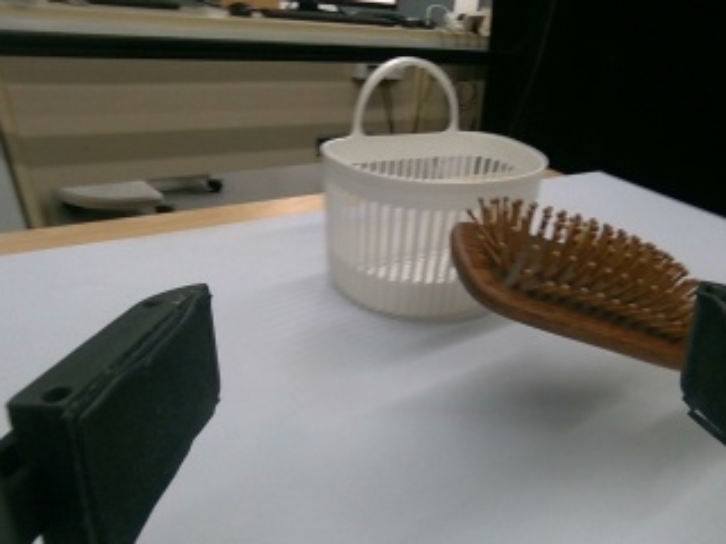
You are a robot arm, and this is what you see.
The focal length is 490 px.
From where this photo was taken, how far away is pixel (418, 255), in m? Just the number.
0.307

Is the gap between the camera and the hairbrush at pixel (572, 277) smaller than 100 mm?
no

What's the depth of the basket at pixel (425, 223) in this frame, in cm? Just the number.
29.5

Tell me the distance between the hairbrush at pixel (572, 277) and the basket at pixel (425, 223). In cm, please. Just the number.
10.8

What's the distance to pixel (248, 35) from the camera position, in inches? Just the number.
51.4

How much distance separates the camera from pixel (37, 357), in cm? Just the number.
28.7

